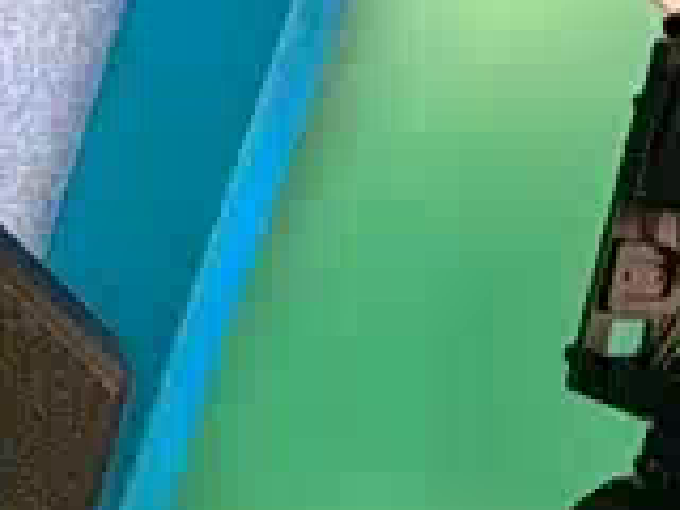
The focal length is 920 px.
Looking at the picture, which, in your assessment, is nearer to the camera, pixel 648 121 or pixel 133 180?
pixel 648 121

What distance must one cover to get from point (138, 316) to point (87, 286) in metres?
0.035

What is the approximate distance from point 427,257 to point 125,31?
22.2 cm

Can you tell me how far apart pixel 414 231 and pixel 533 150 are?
0.093 meters

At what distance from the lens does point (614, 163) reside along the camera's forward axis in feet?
1.884

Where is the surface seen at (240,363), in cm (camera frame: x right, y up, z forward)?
(-4.8, -5.1, 43.5)

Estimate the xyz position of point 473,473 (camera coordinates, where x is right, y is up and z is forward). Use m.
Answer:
(0.084, -0.139, 0.588)

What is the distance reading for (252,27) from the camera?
278mm

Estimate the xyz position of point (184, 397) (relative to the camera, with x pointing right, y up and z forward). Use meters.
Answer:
(-0.049, -0.045, 0.288)

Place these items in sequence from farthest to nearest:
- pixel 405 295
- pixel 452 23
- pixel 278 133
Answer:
pixel 405 295
pixel 452 23
pixel 278 133

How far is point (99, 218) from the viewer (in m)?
0.320

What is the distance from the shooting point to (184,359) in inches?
11.12

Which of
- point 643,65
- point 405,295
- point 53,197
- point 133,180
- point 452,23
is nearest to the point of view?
point 133,180

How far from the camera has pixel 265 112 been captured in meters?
0.273

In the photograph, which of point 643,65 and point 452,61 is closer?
point 452,61

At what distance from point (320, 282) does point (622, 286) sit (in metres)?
0.220

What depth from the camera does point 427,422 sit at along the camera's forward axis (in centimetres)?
54.0

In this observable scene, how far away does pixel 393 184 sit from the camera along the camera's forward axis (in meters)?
0.461

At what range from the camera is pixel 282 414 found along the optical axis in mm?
463

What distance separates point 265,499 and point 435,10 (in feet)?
0.855

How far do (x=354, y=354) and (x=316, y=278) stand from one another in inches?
2.25

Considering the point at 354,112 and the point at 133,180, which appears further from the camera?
the point at 354,112

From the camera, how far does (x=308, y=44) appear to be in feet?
0.898
